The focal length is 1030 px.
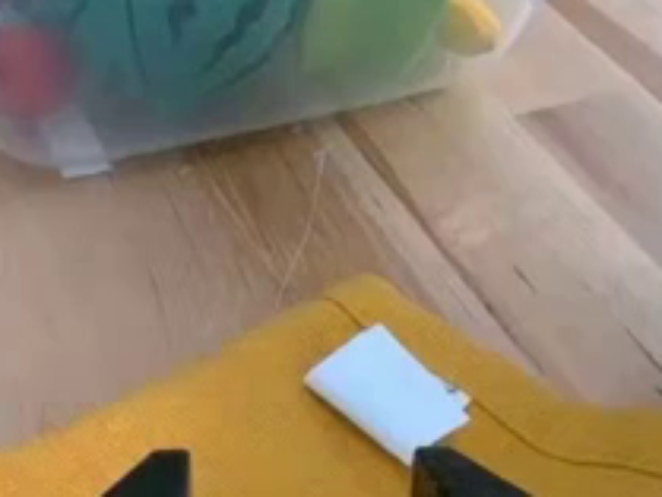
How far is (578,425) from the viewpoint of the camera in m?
0.190

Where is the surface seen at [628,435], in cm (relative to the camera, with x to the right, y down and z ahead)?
(5.1, 3.2, 18.5)

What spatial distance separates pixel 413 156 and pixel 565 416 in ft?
0.318

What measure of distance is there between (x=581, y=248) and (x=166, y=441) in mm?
121

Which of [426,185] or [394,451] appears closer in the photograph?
[394,451]

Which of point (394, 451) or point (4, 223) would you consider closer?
point (394, 451)

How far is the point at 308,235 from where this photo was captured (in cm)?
24.3

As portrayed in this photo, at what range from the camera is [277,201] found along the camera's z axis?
251 mm

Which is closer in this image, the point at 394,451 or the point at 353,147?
the point at 394,451

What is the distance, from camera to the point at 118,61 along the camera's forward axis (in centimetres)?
22.6

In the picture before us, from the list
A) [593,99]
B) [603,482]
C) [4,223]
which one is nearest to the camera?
[603,482]

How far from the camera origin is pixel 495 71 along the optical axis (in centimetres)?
30.4

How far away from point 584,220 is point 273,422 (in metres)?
0.112

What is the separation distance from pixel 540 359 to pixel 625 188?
6.7 centimetres

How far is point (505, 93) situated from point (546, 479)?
140 millimetres

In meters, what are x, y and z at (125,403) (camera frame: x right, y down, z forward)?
(-0.036, 0.027, 0.179)

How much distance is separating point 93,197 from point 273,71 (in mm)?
52

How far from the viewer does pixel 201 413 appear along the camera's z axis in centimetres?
18.2

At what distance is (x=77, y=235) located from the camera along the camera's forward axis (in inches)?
9.11

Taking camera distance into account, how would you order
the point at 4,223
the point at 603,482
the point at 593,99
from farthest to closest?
the point at 593,99, the point at 4,223, the point at 603,482

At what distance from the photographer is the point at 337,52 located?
0.833 feet

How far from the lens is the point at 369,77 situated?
0.268m

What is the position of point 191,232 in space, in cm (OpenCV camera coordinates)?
(-3.2, -0.4, 23.8)
